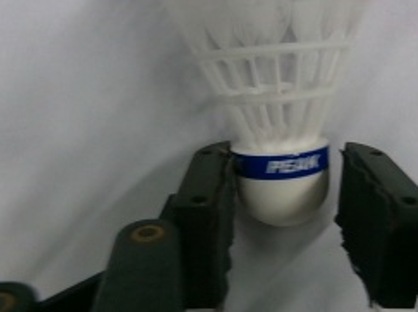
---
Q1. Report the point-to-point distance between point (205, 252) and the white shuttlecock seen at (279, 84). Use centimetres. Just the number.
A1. 3.8

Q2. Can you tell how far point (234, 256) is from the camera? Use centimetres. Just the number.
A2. 11.5

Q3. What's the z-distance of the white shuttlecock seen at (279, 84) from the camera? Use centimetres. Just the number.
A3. 7.8

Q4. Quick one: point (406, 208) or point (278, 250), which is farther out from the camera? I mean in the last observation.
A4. point (278, 250)

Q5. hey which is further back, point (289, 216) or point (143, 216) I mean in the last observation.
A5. point (143, 216)

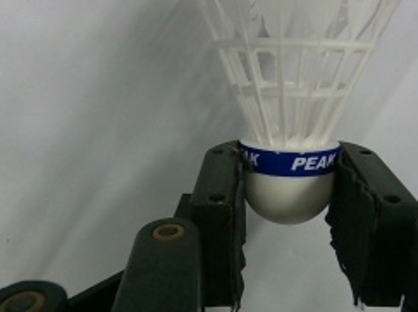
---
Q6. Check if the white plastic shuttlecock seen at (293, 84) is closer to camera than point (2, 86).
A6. Yes

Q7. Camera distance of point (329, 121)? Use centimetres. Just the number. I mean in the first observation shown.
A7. 11.4

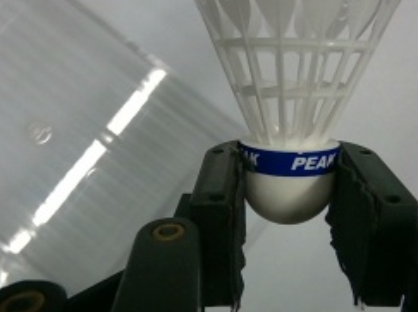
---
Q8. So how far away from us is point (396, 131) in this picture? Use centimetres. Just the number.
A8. 25.9

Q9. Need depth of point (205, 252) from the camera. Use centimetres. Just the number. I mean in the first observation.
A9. 7.3

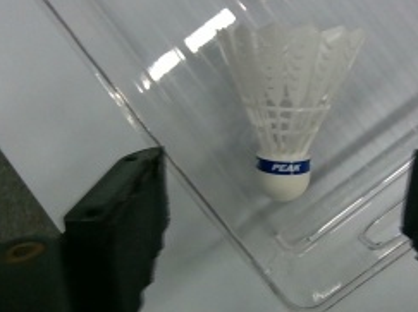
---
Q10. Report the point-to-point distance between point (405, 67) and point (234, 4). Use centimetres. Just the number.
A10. 9.4

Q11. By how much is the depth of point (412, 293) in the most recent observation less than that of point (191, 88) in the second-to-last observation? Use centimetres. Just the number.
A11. 8.9

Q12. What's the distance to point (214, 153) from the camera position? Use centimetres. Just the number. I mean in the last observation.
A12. 20.0

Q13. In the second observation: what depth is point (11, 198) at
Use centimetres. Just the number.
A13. 14.3

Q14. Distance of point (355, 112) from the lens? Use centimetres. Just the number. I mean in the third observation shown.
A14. 26.2

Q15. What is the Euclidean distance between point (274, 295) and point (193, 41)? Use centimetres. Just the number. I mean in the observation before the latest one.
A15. 19.0

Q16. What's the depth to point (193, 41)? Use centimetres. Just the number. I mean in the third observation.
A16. 27.6

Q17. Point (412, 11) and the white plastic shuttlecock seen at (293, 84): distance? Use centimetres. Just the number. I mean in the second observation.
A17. 10.4

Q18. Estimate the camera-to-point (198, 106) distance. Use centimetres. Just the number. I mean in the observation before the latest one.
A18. 27.1

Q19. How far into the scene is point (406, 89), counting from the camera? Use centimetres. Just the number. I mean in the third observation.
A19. 26.1

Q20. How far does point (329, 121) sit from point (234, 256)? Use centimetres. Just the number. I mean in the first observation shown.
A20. 5.2

